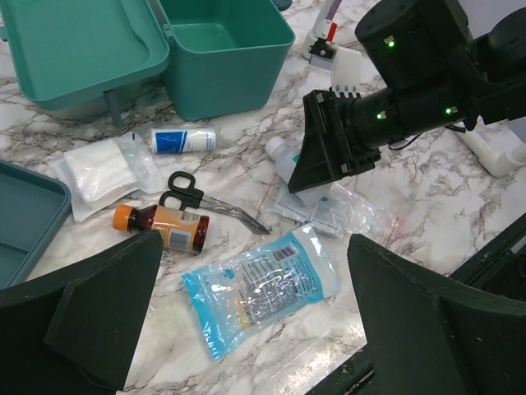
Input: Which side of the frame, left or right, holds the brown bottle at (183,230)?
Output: Left.
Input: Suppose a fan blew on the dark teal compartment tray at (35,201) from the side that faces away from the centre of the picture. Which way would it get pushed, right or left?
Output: Right.
